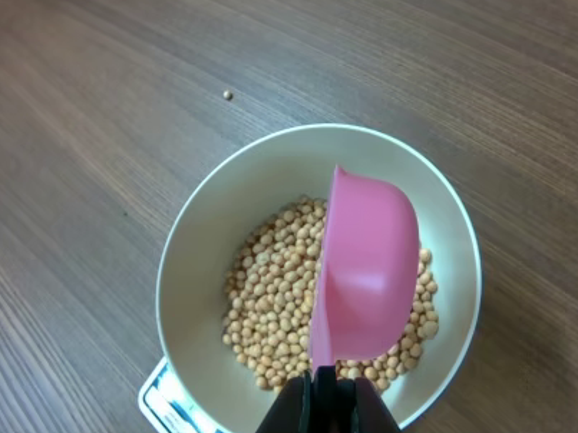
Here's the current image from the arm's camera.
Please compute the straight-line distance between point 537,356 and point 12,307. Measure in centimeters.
Approximately 42.6 centimetres
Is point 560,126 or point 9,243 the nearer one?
Point 560,126
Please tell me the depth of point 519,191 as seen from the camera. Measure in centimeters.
Approximately 30.5 centimetres
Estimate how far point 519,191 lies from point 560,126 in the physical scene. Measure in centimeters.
Approximately 5.5 centimetres
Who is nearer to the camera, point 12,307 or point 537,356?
Point 537,356
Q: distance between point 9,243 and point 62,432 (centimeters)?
Approximately 18.6 centimetres
